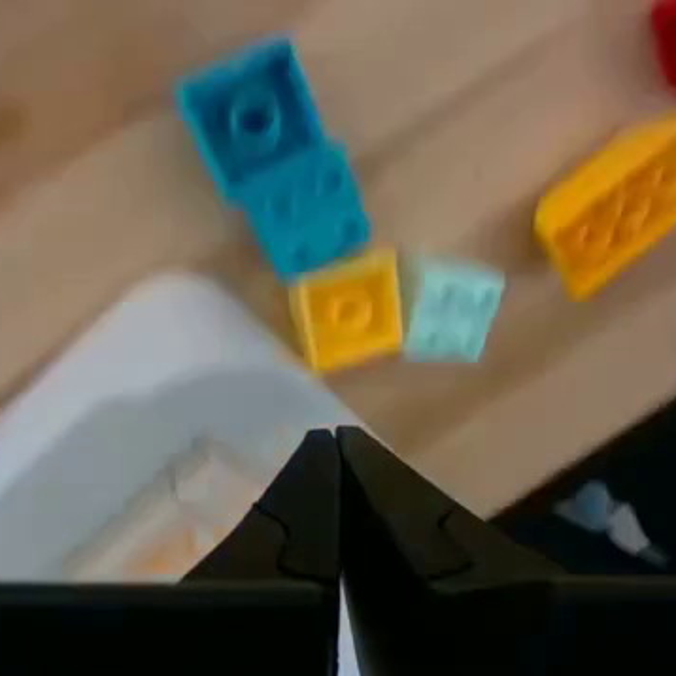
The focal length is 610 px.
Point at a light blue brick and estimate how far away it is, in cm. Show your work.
Location: (301, 199)
Edge pixels: (257, 238), (357, 188)
Size in the image = sqrt((357 - 257)^2 + (238 - 188)^2) = 112 px
Real size ≈ 3.2 cm
Distance = focal length * real size / size in the image = 610 * 3.2 / 112 = 17.4 cm
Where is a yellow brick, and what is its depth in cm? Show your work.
Location: (648, 180)
Edge pixels: (599, 153), (664, 234)
Size in the image = sqrt((664 - 599)^2 + (234 - 153)^2) = 104 px
Real size ≈ 3.7 cm
Distance = focal length * real size / size in the image = 610 * 3.7 / 104 = 21.7 cm
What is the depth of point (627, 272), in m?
0.249
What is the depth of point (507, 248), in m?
0.227
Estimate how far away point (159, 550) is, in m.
0.220
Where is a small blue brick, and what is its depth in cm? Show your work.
Location: (246, 104)
Edge pixels: (198, 144), (308, 90)
Size in the image = sqrt((308 - 198)^2 + (144 - 90)^2) = 123 px
Real size ≈ 3.2 cm
Distance = focal length * real size / size in the image = 610 * 3.2 / 123 = 15.9 cm
